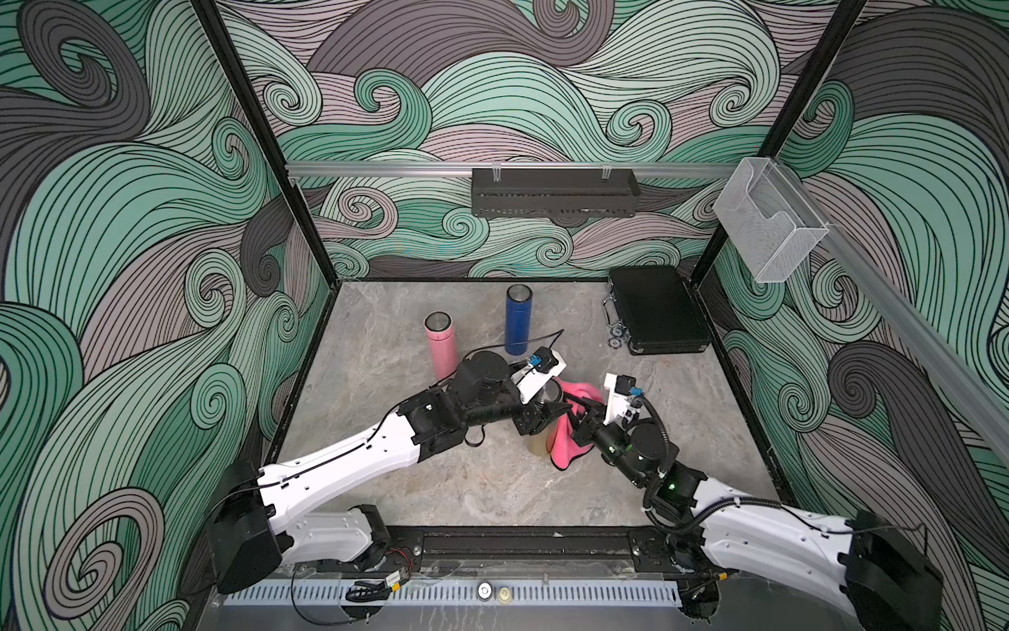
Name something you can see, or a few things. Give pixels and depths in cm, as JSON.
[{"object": "blue thermos", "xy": [517, 296], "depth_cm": 90.1}, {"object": "black case", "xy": [642, 295], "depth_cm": 115.3}, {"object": "metal rings on case", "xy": [612, 314], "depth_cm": 114.6}, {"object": "white slotted cable duct", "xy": [596, 594], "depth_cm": 70.6}, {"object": "black base rail", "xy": [418, 549], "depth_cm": 74.4}]
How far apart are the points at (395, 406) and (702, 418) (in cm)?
76.8
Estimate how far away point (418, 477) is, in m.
0.845
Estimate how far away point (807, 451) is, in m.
0.837
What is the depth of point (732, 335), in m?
1.099
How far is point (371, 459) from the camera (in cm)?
47.1
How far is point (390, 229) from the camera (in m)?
1.139
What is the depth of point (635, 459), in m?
0.597
